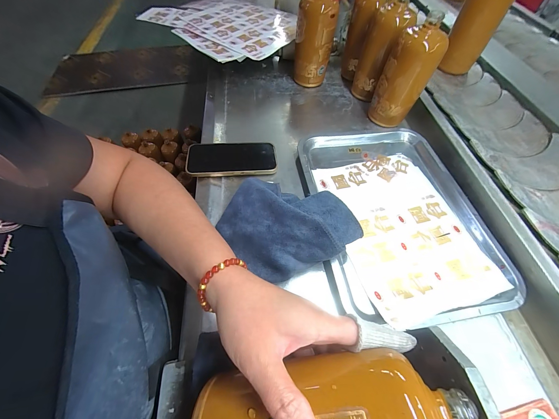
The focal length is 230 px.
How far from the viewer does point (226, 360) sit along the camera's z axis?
0.221 m

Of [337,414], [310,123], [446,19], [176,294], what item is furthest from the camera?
[446,19]

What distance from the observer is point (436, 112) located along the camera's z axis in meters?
0.477

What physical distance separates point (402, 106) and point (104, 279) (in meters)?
0.550

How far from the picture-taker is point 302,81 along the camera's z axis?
1.922 ft

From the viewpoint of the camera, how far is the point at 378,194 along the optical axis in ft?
1.351

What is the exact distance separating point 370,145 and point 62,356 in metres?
0.512

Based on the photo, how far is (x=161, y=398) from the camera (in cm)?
23.9

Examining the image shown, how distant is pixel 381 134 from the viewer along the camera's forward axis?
0.484 metres

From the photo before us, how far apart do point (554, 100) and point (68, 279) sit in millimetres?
876

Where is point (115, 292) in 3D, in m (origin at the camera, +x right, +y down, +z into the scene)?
(-0.133, 0.067, 0.190)

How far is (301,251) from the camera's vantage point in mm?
311

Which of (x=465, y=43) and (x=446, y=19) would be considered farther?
(x=446, y=19)

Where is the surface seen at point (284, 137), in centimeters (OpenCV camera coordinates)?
(1.0, -15.1, 49.0)

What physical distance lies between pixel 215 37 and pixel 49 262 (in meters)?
0.586

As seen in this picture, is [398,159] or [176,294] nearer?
[176,294]

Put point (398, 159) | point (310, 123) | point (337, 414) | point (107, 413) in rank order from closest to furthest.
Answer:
point (337, 414) → point (107, 413) → point (398, 159) → point (310, 123)

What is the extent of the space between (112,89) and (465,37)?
2.238 m

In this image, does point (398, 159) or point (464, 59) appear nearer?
point (398, 159)

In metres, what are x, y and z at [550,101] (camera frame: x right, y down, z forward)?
(0.599, -0.239, 0.518)

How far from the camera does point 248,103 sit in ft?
1.814

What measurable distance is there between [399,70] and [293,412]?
0.518 m

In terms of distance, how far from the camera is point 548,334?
1.004ft
